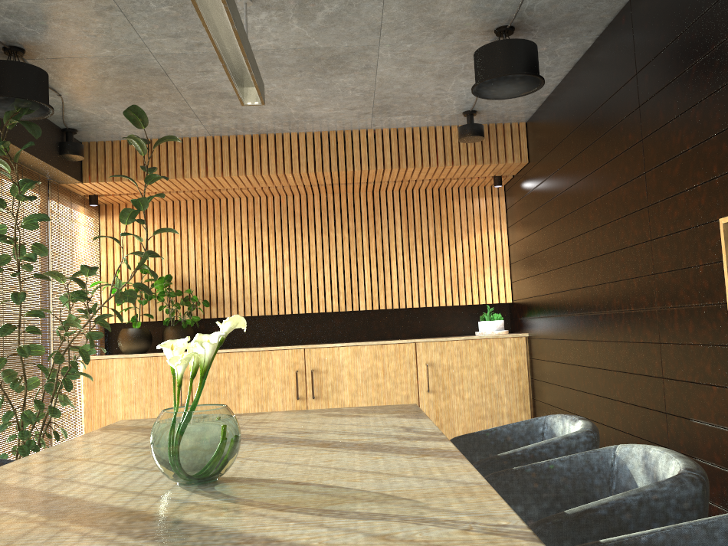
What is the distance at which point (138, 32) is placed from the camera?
15.2 ft

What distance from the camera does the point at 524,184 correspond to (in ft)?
24.1

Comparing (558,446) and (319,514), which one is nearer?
(319,514)

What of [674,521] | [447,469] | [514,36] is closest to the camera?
[674,521]

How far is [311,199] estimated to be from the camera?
819 cm

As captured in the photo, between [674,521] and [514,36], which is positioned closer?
[674,521]

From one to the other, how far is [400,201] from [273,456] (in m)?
6.06

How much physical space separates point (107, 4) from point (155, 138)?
290cm

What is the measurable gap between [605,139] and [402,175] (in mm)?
2750

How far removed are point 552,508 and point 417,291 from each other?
566 centimetres

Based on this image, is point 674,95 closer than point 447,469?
No

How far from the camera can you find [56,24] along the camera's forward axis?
4461 mm

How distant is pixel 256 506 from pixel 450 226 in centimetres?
658

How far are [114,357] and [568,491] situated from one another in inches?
235

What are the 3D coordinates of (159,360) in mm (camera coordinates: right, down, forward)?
(-2219, 950, 7389)

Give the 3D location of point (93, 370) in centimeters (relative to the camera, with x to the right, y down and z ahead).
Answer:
(-293, 105, 737)

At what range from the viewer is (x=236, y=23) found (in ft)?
10.8

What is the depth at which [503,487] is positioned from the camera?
8.31 feet

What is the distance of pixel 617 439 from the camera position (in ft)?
16.7

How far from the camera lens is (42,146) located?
6.14 m

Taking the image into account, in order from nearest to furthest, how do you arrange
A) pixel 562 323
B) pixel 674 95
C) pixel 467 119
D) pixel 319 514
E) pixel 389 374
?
pixel 319 514, pixel 674 95, pixel 562 323, pixel 467 119, pixel 389 374

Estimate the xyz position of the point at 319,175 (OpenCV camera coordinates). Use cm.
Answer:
(-47, -103, 723)

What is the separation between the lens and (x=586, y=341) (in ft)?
18.5
